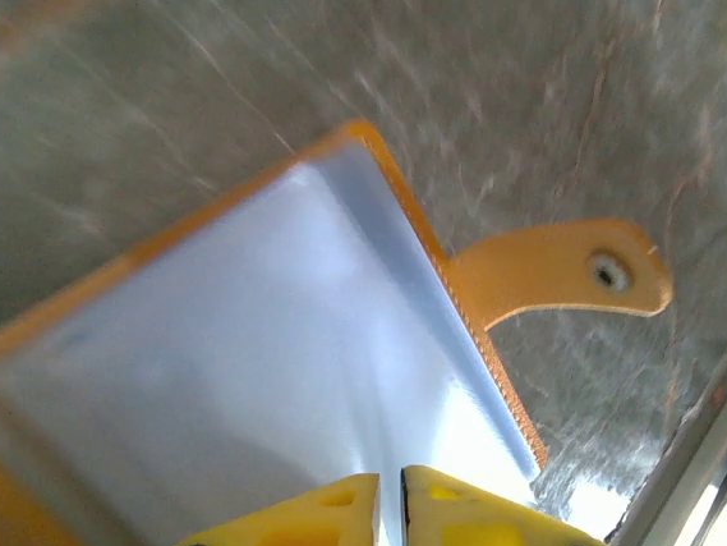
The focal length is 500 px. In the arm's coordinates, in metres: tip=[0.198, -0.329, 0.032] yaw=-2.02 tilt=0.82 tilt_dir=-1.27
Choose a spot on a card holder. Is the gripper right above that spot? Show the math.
Card holder: at (237, 358)
Going straight down, the gripper lands at: (341, 474)
Offset right in the image ≈ -0.024 m
Offset up in the image ≈ 0.026 m
Image right, in the arm's axes = (cos(yaw), sin(yaw)) = (cos(-2.02), sin(-2.02)) = (-0.434, -0.901)
Image up, in the arm's axes = (-sin(yaw), cos(yaw)) = (0.901, -0.434)
Move = offset right · image right + offset up · image up = -0.024 · (-0.434, -0.901) + 0.026 · (0.901, -0.434) = (0.034, 0.010) m
Goal = tip + move = (0.198, -0.329) + (0.034, 0.010) = (0.232, -0.319) m
Distance to move = √(0.034² + 0.010²) = 0.035 m
Lined up (within 0.02 m)? 0.035 ≥ 0.02, so no
